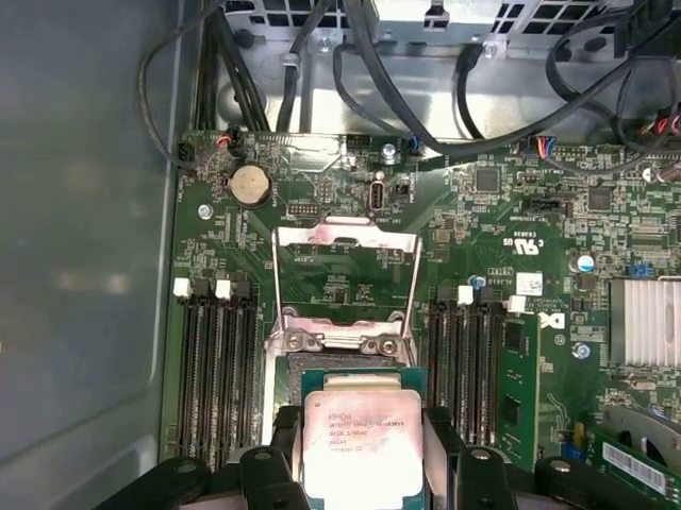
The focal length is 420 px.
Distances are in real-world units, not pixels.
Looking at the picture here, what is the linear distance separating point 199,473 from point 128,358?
0.336 ft

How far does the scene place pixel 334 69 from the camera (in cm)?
22.9

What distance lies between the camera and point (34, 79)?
11.8 centimetres

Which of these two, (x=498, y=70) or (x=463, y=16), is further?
(x=498, y=70)

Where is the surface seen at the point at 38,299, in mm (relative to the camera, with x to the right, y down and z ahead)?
(-92, 12, 129)

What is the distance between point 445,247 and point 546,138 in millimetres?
70

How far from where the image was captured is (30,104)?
0.117 meters

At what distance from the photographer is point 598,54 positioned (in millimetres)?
237

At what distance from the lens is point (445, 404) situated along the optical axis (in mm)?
209

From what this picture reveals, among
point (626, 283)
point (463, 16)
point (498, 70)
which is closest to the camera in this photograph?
point (463, 16)

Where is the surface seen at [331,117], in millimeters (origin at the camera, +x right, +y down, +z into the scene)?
(-4, -80, 236)

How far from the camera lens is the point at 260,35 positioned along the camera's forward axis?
24.1 cm

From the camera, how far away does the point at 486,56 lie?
237mm

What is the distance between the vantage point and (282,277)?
0.711 ft

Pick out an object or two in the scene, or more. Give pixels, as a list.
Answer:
- cpu cover (346, 239)

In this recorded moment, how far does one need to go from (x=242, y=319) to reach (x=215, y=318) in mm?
13

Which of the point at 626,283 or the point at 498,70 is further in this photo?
the point at 498,70

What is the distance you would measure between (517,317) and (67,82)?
0.197m
